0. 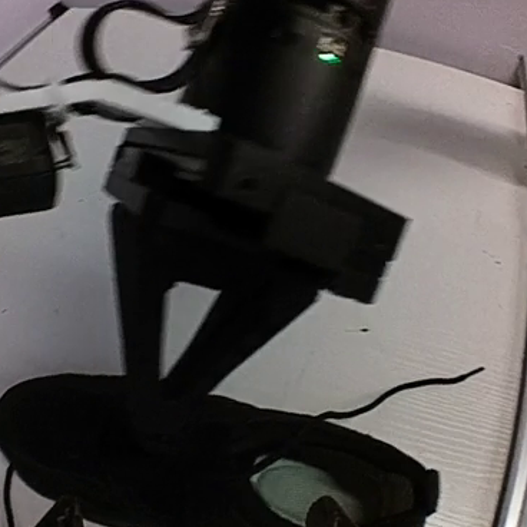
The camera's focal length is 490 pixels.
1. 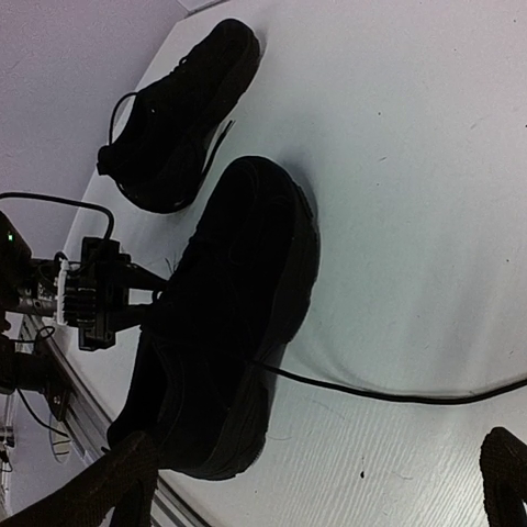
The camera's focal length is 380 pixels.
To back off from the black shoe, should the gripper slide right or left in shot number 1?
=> right
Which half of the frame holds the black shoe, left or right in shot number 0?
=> left
